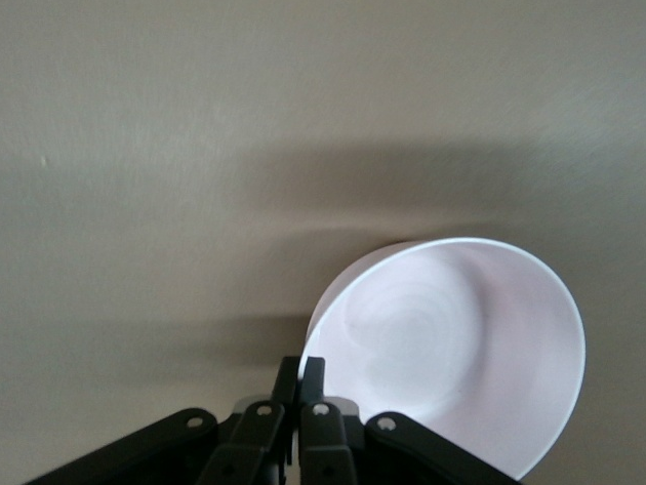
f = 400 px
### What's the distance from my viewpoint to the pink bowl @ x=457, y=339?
Around 19.5 centimeters.

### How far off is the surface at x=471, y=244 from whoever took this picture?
It's 16.3 centimeters away.

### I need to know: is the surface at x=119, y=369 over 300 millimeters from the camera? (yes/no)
No.

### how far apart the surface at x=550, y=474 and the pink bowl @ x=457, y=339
Estimated: 9.8 centimeters.

